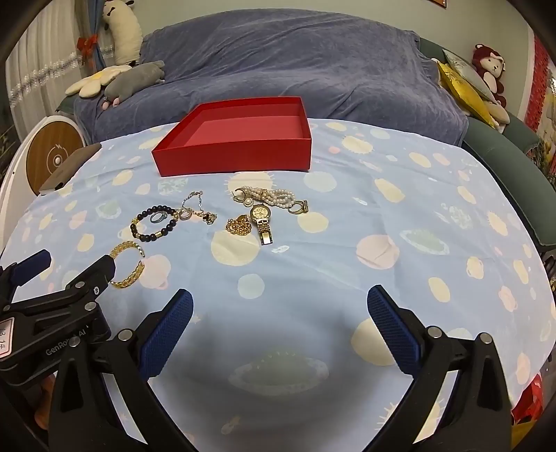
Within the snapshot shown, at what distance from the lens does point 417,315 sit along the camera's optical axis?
157 millimetres

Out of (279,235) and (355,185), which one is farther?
(355,185)

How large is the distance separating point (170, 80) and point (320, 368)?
152.0cm

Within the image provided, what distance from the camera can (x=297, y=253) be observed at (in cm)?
21.0

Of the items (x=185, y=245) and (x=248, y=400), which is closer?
(x=248, y=400)

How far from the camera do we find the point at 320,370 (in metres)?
0.135

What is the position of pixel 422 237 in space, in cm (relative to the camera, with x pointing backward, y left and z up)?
(-21.9, -17.7, -1.4)

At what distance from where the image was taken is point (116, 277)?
18.4 centimetres

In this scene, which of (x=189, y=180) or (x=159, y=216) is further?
(x=189, y=180)

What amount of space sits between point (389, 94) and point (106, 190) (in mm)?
1071

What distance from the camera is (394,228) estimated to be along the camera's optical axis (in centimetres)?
22.8

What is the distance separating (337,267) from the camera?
197mm

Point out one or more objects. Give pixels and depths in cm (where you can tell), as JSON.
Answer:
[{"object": "gold bangle", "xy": [128, 266]}, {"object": "pearl bracelet", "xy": [269, 198]}, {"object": "gold watch", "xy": [262, 221], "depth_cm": 22.8}, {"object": "empty red box", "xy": [236, 156], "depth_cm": 28.4}, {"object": "dark bead bracelet", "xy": [155, 223]}]

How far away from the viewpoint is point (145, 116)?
0.804m

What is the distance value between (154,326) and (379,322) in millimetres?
107

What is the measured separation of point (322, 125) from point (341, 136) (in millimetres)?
63

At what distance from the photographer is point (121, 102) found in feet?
2.659

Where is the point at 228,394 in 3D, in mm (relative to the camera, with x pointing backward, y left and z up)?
(-121, 38, -127)
